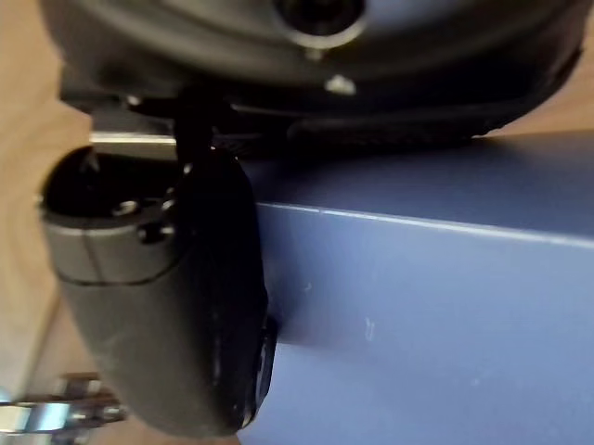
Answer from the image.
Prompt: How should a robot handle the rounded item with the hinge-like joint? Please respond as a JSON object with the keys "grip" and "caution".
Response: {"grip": "Hold a solid, rounded part gently but securely.", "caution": "Avoid forcing or twisting the hinge-like joint."}

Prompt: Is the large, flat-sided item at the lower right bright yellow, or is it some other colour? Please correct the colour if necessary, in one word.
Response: Blue

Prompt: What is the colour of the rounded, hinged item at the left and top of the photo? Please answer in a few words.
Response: Black or very dark grey.

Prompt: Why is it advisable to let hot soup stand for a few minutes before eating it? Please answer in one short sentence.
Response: Allowing it to cool reduces the risk of burning one's mouth.

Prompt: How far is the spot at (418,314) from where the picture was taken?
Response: Roughly 5.7 cm from the viewpoint.

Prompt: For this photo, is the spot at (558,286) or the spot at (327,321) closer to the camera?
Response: That would be the spot at (558,286).

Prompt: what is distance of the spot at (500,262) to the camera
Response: 4.5 cm from the camera.

